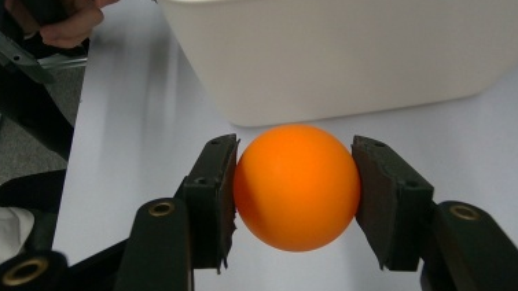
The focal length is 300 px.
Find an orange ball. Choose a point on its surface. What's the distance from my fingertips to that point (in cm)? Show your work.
Where the fingertips would meet: pixel (288, 153), depth ≈ 11.2 cm
Orange ball: pixel (296, 184), depth ≈ 8.0 cm
Forward = object depth − fingertip depth = 8.0 − 11.2 = -3.2 cm
Right of the fingertips ≈ 0.0 cm
Down from the fingertips ≈ 0.7 cm
Straight-line distance = √(forward² + right² + down²) = √((-3.2)² + 0.0² + 0.7²) = 3.3 cm
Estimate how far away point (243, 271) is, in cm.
22.1
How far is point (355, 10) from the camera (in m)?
0.148
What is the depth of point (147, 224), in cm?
6.2
